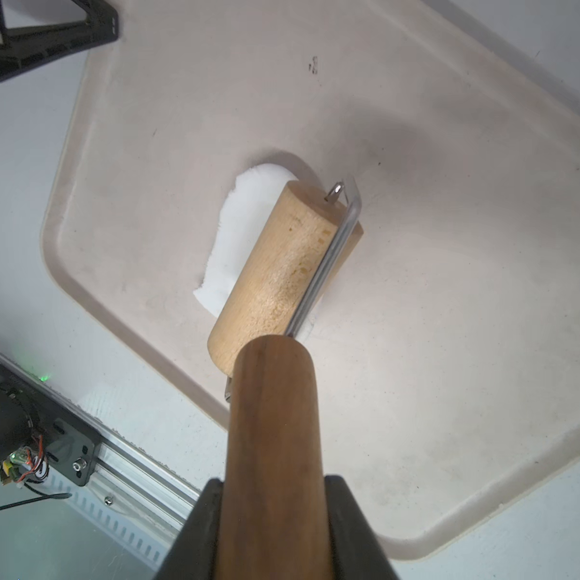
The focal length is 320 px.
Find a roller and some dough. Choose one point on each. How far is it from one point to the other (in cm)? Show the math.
Roller: pixel (279, 271), depth ~ 14.8 cm
Dough: pixel (239, 225), depth ~ 22.2 cm
Offset in the image plane ~ 4.0 cm
Depth offset = 22.2 - 14.8 = 7.4 cm
Straight-line distance = sqrt(offset in the image plane**2 + depth offset**2) = sqrt(4.0**2 + 7.4**2) = 8.4 cm
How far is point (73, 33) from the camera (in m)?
0.20
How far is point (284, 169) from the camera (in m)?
0.20
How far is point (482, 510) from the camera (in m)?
0.23
